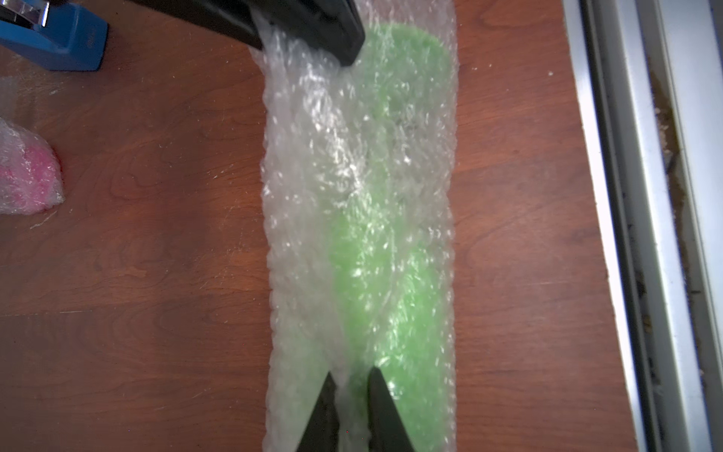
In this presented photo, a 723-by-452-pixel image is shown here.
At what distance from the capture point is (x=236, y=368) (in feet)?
0.669

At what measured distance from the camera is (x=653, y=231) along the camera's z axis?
13.8 centimetres

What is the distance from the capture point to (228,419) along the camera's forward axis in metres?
0.204

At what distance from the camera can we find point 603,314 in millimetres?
141

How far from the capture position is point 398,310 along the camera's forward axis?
4.06 inches

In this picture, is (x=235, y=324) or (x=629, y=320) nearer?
(x=629, y=320)

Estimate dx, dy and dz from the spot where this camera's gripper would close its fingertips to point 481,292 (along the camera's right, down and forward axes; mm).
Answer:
(77, -15, 62)

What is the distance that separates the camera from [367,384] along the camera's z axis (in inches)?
3.54

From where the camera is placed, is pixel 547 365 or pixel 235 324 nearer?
pixel 547 365

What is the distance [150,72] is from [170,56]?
0.092 ft

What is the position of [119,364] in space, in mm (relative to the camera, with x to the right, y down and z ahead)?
(-228, 120, 243)

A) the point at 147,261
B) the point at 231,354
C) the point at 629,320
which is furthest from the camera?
the point at 147,261

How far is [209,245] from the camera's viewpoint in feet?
0.712

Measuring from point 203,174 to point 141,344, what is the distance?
0.528 ft

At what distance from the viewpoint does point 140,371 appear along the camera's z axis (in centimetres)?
23.5

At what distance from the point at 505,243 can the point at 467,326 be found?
0.175 feet

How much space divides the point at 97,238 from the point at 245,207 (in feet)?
0.606

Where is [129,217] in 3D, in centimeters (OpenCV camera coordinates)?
(-22.2, -1.4, 24.7)

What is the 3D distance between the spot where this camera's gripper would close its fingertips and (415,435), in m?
0.041

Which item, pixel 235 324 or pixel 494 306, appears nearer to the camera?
pixel 494 306

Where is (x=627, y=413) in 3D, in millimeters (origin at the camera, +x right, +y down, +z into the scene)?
(147, 92, 137)

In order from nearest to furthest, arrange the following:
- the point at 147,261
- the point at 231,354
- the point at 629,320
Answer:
the point at 629,320
the point at 231,354
the point at 147,261

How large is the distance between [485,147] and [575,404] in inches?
5.84

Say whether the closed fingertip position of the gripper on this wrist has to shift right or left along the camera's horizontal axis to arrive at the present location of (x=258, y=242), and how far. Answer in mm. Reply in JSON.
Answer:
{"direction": "left", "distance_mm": 78}

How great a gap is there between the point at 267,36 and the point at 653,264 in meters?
0.216

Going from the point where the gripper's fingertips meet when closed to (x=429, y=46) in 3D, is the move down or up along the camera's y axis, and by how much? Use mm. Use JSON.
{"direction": "up", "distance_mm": 129}

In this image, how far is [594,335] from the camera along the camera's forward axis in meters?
0.142
